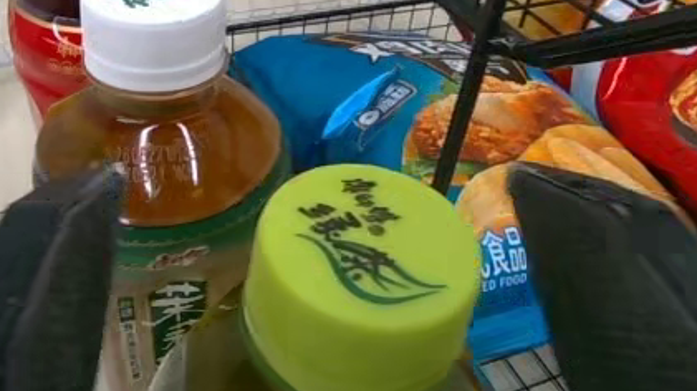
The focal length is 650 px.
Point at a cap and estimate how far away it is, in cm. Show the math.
Pixel: (363, 277)
Edge pixels: (252, 260), (469, 319)
Span in pixels = sqrt((469 - 252)^2 + (319 - 260)^2) = 225 px
True span: about 2.7 cm
Depth = focal length * true span / span in pixels = 650 * 2.7 / 225 = 7.8 cm
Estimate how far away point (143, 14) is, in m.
0.124
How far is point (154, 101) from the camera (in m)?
0.134
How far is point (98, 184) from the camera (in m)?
0.094
